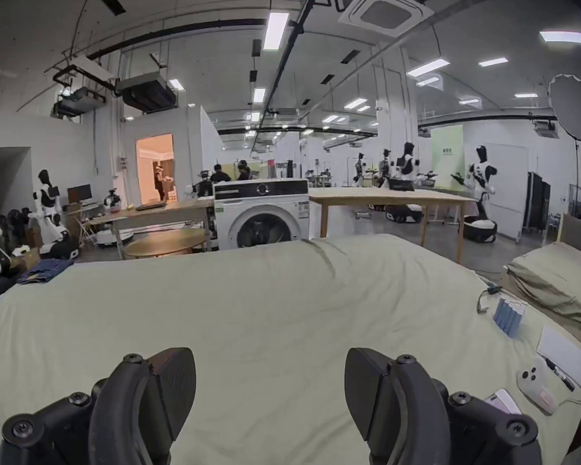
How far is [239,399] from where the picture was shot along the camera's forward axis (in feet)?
0.830

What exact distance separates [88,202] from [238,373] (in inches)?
236.06

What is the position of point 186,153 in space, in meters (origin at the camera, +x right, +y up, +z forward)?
(-2.802, 2.220, 5.402)

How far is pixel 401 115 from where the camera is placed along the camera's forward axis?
5.572 metres

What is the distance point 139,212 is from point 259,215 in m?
0.849

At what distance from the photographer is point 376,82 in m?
5.689

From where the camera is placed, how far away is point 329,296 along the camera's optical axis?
0.535m

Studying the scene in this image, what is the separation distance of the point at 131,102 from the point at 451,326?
6.271 m

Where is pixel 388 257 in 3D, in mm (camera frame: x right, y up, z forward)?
(371, -86, 782)

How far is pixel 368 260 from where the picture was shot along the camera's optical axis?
2.465ft

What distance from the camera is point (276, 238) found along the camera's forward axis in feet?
4.657

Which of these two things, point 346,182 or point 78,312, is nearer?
point 78,312

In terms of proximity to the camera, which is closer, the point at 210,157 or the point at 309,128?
the point at 210,157

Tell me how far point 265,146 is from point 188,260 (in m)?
7.320

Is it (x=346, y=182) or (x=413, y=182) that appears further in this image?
(x=346, y=182)

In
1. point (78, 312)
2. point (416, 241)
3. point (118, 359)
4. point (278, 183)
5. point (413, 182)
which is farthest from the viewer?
point (413, 182)

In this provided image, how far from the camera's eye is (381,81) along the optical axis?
548.0cm

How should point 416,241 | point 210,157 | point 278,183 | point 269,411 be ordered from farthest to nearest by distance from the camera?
point 210,157
point 416,241
point 278,183
point 269,411

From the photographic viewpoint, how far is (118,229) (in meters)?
1.305

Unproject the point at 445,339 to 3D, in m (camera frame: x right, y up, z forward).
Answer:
(0.323, -0.206, 0.344)

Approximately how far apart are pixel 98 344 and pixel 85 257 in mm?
3583

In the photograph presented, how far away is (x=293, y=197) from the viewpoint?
1.343 metres

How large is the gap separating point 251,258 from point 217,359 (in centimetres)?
50.0
